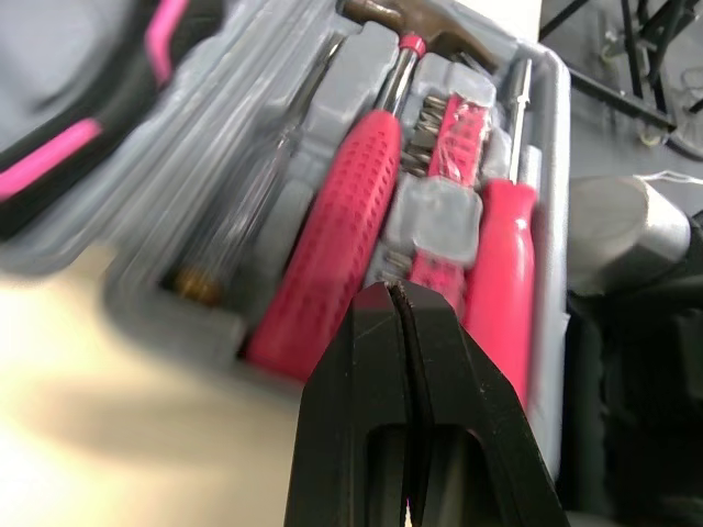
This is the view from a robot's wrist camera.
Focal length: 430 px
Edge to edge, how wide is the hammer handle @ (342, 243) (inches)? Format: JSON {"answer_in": 0.8}
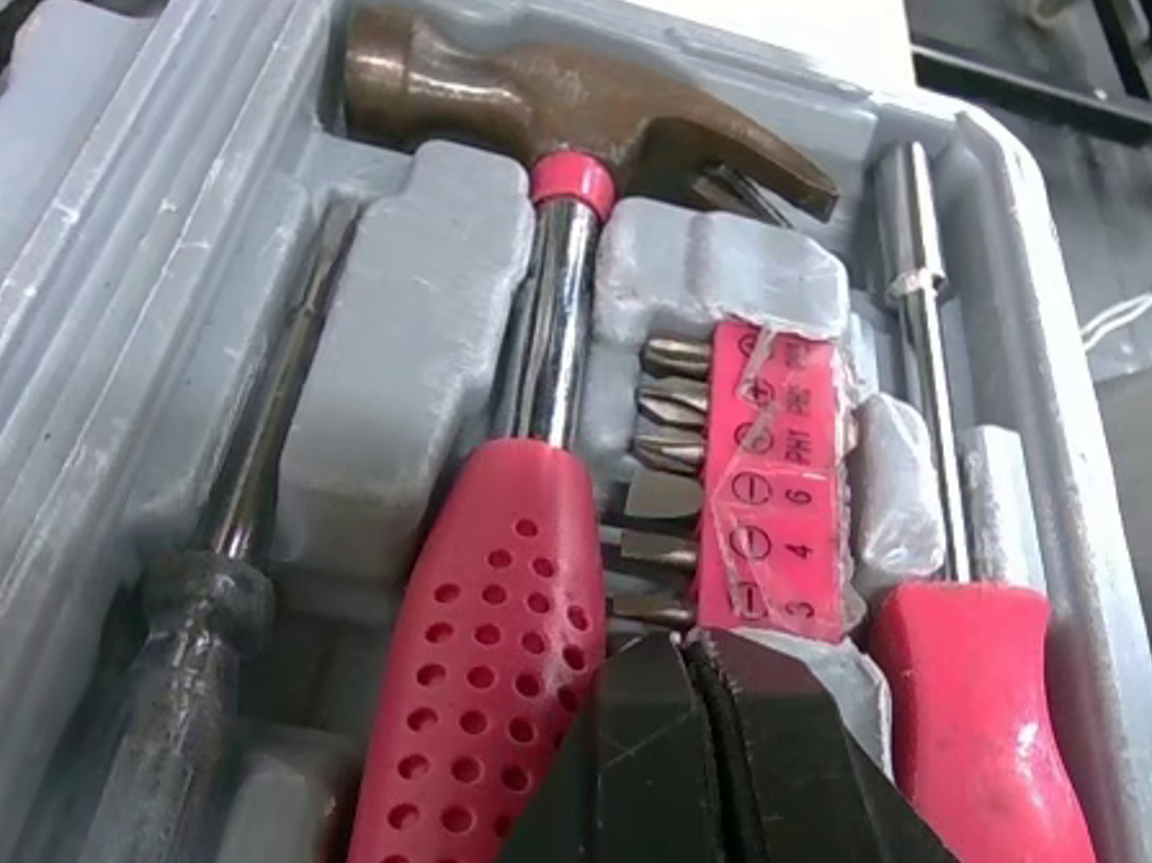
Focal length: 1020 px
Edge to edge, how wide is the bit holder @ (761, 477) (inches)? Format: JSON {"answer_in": 0.7}
